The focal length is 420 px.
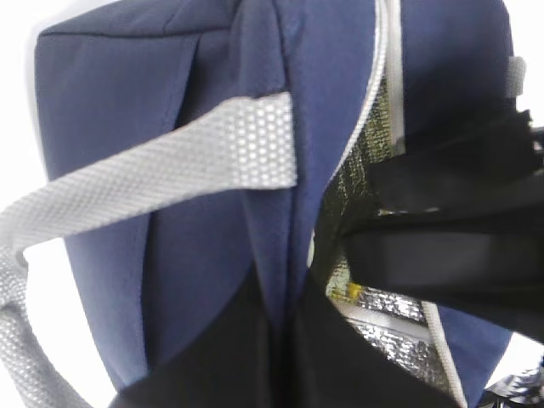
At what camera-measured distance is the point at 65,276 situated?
0.892ft

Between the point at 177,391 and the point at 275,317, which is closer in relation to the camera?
the point at 177,391

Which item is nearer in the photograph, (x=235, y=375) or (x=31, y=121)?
(x=235, y=375)

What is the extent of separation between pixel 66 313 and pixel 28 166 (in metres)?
0.097

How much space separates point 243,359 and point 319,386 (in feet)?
0.045

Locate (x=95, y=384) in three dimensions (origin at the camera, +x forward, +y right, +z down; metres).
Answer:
(0.282, -0.118, 0.130)

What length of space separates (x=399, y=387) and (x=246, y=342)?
0.027 metres

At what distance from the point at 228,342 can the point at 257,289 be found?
2.3 cm

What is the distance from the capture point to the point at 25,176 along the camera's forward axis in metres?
0.258

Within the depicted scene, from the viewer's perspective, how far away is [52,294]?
0.878ft

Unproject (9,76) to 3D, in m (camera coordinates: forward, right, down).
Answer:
(0.252, -0.157, -0.068)

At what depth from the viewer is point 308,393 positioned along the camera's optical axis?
0.203ft

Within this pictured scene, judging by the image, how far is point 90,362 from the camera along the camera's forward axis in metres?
0.281

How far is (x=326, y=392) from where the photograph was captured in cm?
5.9

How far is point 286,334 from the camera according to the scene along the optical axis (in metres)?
0.094

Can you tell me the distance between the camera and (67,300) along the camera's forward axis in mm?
273

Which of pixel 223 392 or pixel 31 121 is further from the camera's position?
pixel 31 121
